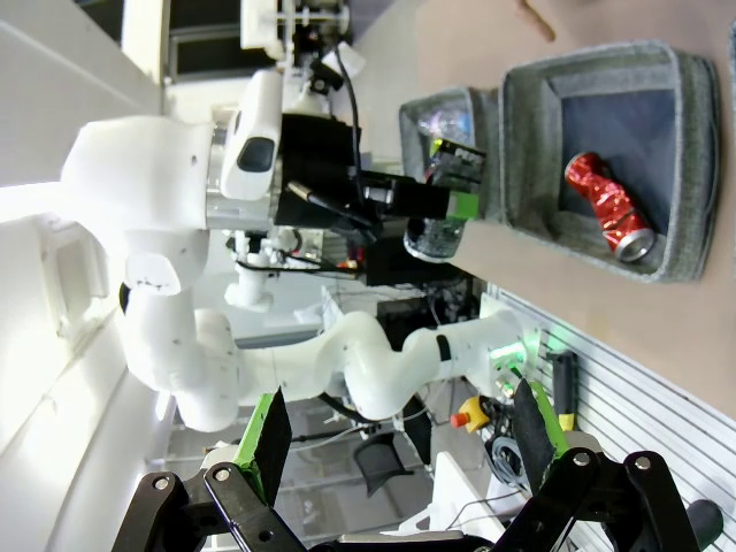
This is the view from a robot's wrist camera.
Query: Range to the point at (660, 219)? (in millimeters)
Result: about 367 mm
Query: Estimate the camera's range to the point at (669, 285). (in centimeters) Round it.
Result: about 37 cm
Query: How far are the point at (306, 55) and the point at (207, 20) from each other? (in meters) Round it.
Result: about 2.02 m
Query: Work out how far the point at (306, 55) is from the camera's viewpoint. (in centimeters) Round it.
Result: about 403 cm
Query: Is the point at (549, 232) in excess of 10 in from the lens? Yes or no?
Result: yes
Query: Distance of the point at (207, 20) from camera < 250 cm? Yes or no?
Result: no
